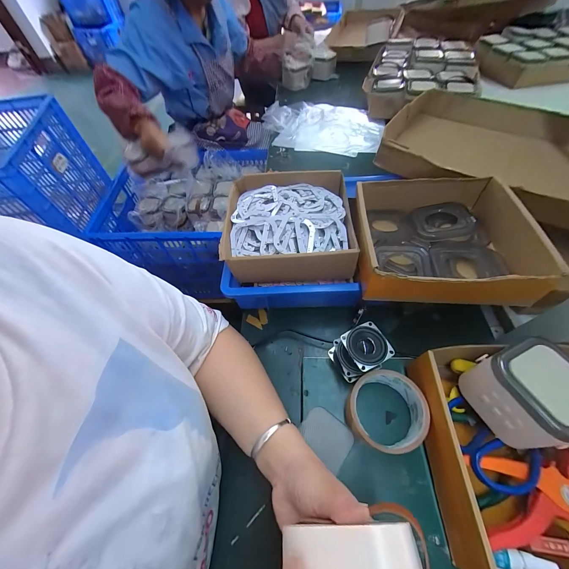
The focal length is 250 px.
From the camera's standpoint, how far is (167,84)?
0.794 m

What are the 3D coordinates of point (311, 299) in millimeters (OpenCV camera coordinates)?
(45, 25, 418)

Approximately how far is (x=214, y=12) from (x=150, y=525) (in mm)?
1156

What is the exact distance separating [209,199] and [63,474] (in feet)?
2.811

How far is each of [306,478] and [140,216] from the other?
35.49 inches

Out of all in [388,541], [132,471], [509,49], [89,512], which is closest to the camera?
[388,541]

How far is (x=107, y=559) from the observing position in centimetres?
17.0

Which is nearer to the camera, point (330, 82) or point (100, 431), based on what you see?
point (100, 431)

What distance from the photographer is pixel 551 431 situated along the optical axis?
22.8 centimetres

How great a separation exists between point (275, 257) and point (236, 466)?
0.963 feet

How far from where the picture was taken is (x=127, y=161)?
27.79 inches

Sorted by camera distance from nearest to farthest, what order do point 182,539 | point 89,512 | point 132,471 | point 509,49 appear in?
point 89,512
point 132,471
point 182,539
point 509,49

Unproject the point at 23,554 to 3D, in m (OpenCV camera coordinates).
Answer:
(-0.142, 0.147, 0.137)

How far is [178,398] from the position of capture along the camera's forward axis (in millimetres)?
251

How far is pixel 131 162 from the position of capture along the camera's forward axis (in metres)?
0.701

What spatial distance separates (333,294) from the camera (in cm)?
39.4

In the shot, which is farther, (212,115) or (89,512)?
(212,115)

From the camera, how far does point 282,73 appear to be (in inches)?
36.15

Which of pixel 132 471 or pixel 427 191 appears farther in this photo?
pixel 427 191

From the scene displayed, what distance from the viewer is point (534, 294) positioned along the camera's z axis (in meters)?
0.311

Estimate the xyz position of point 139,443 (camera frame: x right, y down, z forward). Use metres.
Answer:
(-0.119, 0.130, 0.207)

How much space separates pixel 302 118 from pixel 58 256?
0.824m

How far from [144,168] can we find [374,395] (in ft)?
2.599
